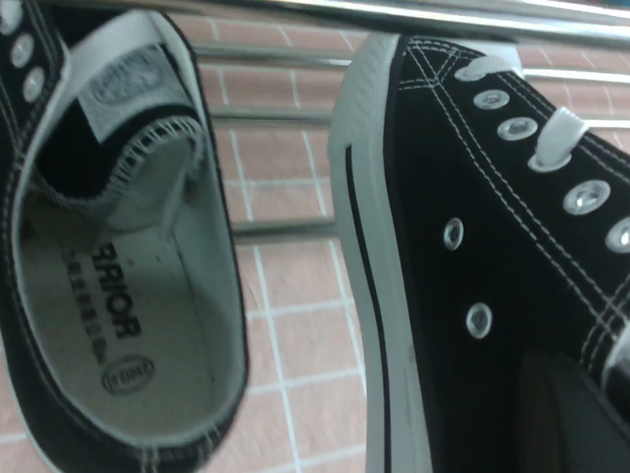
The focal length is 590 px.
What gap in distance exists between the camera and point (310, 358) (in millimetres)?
329

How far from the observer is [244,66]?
1.278 ft

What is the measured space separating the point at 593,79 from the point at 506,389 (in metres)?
0.485

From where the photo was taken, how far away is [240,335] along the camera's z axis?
0.570ft

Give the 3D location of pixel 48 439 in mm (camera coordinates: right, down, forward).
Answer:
(-64, 49, 145)

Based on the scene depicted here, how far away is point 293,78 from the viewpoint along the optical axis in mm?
400

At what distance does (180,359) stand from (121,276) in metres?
0.037

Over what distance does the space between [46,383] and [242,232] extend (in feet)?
0.652

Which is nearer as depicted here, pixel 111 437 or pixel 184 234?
pixel 111 437

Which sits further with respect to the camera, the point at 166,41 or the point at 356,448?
the point at 356,448

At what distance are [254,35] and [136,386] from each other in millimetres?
276

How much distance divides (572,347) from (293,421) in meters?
0.231

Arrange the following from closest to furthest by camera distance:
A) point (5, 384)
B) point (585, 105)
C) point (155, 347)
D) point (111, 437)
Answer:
point (111, 437), point (155, 347), point (5, 384), point (585, 105)

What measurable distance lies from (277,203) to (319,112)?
0.252 feet

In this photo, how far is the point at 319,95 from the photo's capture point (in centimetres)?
40.2

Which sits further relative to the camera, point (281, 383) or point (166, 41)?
point (281, 383)

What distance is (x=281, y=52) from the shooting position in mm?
403

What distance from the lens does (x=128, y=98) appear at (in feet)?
0.568

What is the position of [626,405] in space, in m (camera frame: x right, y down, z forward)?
(0.045, 0.025, 0.085)

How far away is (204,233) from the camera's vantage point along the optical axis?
197mm

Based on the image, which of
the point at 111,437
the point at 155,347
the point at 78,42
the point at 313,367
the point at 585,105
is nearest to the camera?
the point at 111,437

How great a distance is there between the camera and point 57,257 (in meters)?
0.206

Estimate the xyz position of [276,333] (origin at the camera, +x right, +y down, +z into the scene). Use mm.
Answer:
(-21, 54, 328)
